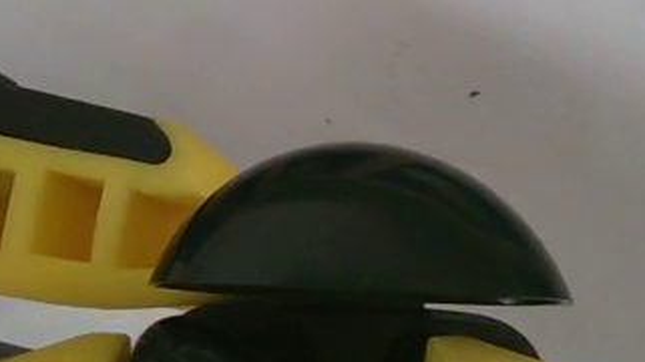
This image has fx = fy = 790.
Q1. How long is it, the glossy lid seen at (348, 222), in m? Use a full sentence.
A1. The physical length of the glossy lid seen at (348, 222) comes to roughly 0.038 m.

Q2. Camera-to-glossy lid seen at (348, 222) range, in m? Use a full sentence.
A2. The distance between the lens and the glossy lid seen at (348, 222) is 0.082 m.

